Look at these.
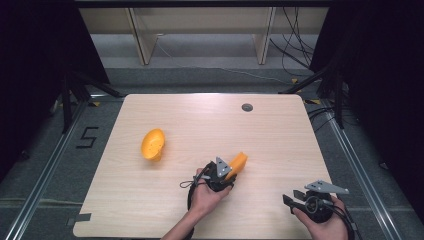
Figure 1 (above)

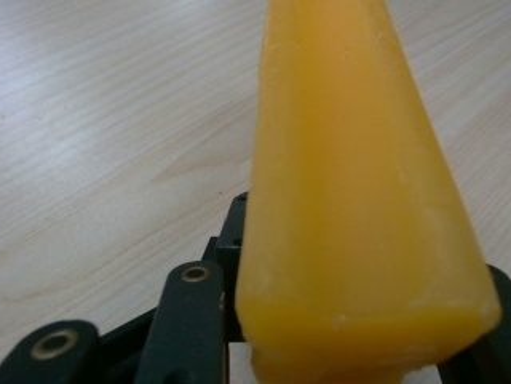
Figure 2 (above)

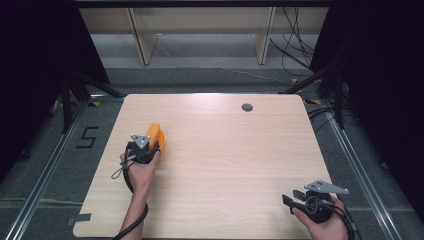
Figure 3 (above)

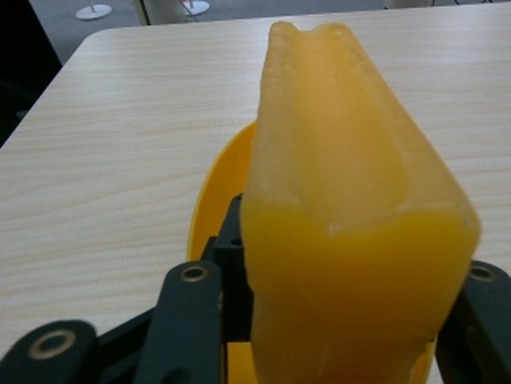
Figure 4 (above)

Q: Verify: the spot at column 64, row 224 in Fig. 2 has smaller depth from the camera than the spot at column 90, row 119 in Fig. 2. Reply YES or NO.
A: YES
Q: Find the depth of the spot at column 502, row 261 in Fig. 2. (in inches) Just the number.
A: 4.7
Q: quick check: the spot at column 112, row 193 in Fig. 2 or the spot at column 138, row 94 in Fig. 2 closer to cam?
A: spot at column 112, row 193 in Fig. 2
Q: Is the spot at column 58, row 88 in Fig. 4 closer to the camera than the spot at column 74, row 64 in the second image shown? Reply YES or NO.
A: NO
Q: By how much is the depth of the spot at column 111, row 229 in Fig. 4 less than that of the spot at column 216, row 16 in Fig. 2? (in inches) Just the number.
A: 1.4
